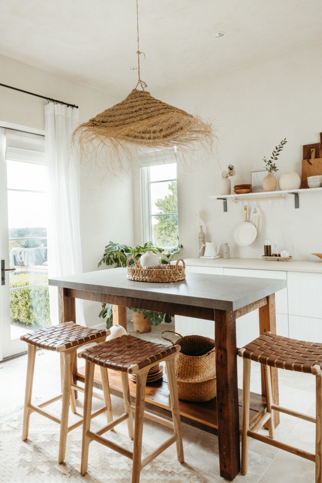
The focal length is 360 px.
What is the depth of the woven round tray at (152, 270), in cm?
225.0
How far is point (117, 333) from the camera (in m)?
2.646
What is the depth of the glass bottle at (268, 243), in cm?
355.7
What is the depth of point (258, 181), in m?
3.697
